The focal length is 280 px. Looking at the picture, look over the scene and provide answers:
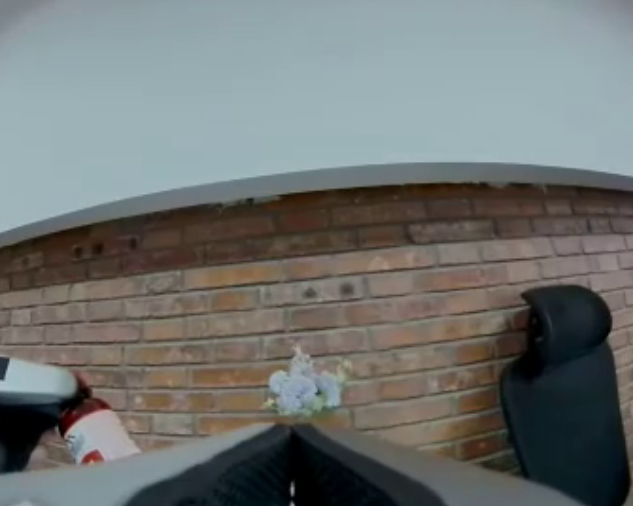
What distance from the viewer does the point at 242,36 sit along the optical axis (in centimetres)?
64.9

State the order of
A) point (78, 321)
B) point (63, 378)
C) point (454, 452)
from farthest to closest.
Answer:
point (78, 321)
point (454, 452)
point (63, 378)

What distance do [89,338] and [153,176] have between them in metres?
0.47

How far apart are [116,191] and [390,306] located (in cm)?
66.9

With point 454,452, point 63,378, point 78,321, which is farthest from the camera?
point 78,321

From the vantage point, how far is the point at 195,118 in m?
0.58

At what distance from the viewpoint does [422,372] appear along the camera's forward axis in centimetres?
59.4

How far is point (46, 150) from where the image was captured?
22.98 inches

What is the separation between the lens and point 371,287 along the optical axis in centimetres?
64.0

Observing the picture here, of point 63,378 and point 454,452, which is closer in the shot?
point 63,378

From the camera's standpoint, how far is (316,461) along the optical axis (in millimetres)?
82

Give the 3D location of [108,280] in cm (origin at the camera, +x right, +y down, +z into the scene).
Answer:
(-54.6, 6.2, 63.9)

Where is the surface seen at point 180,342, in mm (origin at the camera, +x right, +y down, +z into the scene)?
(-321, 209, 605)

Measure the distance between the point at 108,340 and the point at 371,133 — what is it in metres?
0.80

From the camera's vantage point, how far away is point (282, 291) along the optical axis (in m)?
0.64

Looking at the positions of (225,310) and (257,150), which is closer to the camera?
(257,150)

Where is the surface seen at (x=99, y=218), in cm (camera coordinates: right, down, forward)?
(-54.0, -10.0, 60.3)

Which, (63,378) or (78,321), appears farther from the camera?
(78,321)

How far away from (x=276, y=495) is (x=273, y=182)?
0.56 m

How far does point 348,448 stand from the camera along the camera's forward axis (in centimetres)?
8.1

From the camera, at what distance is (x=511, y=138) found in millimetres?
580

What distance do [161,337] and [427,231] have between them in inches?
27.27

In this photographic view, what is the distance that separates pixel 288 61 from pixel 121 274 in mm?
675
